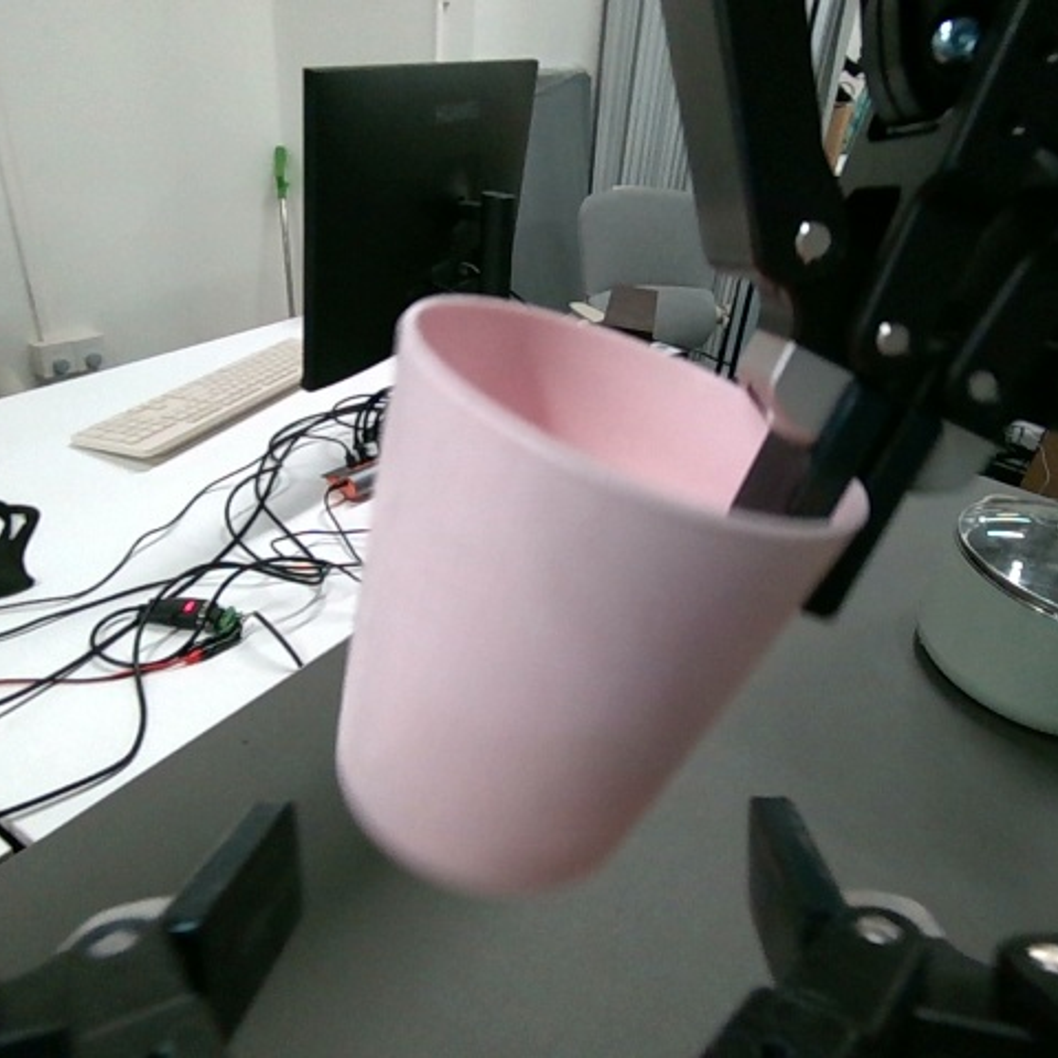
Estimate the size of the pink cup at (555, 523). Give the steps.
Physical span ≈ 13.0 cm
Edges: (347, 795), (680, 361)
Apparent span = √((680 − 347)² + (795 − 361)²) = 547 px
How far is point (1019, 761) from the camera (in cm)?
77.0
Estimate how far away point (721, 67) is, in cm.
14.8
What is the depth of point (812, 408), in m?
0.169
